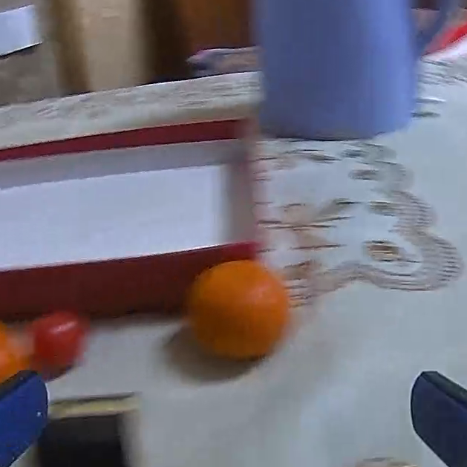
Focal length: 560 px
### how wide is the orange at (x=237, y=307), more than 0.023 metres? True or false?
True

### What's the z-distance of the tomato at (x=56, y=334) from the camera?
About 22.9 centimetres

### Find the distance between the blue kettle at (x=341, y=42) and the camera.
About 43.9 centimetres

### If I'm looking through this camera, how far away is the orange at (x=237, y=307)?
About 21.9 centimetres

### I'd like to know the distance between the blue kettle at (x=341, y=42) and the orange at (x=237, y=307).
About 30.5 centimetres

